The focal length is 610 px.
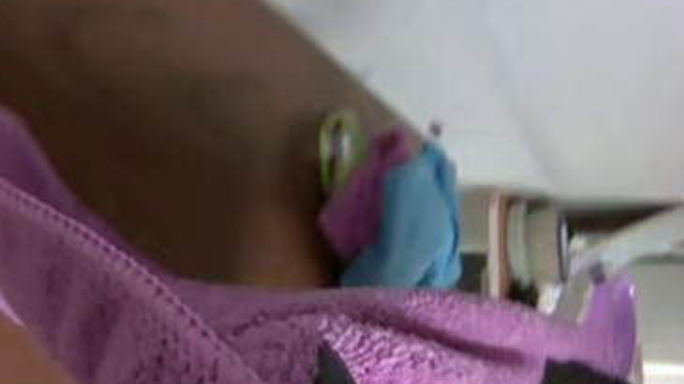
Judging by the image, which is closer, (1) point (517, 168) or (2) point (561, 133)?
(2) point (561, 133)

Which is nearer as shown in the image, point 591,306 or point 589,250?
point 589,250

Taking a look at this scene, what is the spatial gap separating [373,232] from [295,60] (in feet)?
0.540

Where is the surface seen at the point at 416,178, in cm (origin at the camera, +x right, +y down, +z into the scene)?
(6.7, -1.4, 56.8)

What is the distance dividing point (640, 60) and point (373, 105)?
297mm

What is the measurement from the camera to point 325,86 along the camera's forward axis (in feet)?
1.865

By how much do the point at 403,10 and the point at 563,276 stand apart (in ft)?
3.126

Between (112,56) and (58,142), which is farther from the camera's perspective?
(112,56)

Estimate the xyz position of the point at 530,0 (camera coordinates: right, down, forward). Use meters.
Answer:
(0.168, -0.173, 0.553)

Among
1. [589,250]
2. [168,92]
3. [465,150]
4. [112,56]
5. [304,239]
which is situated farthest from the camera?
[589,250]

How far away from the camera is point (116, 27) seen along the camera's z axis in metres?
0.322

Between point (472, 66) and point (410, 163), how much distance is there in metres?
0.176

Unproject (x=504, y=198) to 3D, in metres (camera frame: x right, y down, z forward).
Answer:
(0.341, 0.012, 1.328)

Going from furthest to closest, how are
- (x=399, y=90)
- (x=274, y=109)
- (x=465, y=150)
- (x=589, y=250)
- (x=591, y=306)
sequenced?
(x=591, y=306) > (x=589, y=250) > (x=465, y=150) > (x=399, y=90) > (x=274, y=109)

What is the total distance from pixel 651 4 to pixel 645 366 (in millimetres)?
2682

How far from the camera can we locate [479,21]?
22.86 inches

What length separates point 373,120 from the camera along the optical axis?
0.681 meters

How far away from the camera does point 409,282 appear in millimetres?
561

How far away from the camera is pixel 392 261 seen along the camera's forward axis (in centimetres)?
52.6

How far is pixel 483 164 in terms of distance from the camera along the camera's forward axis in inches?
43.16

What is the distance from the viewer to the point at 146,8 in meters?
0.345

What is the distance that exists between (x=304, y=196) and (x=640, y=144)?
70.3cm

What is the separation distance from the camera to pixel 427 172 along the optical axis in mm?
585
